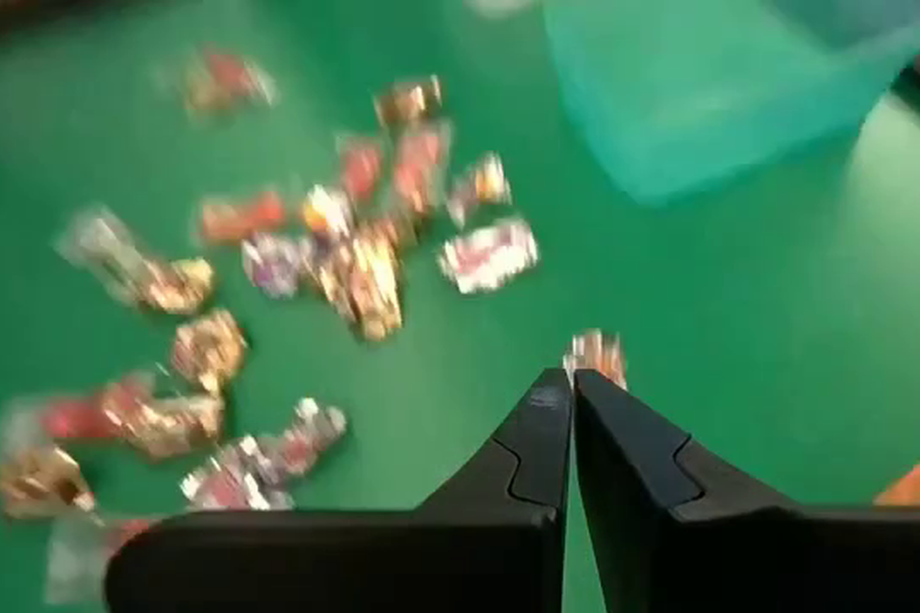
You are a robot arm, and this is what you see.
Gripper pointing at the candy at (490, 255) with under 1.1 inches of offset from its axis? No.
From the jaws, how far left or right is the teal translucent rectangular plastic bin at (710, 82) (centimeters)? That's 10.8 centimeters right.
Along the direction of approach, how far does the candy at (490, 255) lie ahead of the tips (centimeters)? Roughly 19.8 centimeters.
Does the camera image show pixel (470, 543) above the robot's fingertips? No.
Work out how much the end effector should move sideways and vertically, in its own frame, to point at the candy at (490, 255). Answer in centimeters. Move 3.2 centimeters left and 2.5 centimeters down.
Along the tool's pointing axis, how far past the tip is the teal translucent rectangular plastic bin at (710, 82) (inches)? 11.6 inches or so.
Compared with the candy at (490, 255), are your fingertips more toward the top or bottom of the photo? The fingertips are nearer the bottom of the photo than the candy at (490, 255).
